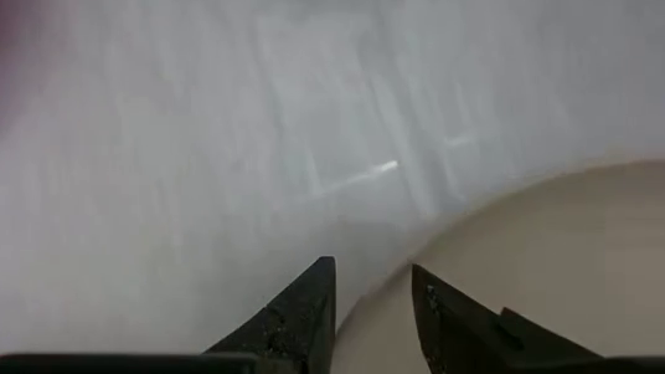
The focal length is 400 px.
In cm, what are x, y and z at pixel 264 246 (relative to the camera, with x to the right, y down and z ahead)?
(-2.2, 1.9, 12.9)

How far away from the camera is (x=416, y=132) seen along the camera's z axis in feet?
0.43

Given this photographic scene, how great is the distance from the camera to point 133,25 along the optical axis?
0.481 feet

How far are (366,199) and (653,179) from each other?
8.9 centimetres

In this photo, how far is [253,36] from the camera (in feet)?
0.46

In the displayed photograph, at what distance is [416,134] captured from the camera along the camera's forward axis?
13.0 cm

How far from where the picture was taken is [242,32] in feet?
0.47

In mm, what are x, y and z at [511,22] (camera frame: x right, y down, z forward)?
(59, -54, 133)

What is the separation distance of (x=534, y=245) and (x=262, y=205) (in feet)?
0.29

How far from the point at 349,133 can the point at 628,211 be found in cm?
9.1

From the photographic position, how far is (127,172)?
0.452ft

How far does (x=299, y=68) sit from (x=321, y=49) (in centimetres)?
1.0

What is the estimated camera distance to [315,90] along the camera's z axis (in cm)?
13.6

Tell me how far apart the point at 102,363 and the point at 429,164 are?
109 mm

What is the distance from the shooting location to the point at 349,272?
0.12 metres

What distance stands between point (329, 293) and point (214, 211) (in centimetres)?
6.3

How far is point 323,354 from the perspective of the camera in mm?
79

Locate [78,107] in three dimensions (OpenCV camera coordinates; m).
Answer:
(-0.091, -0.029, 0.143)
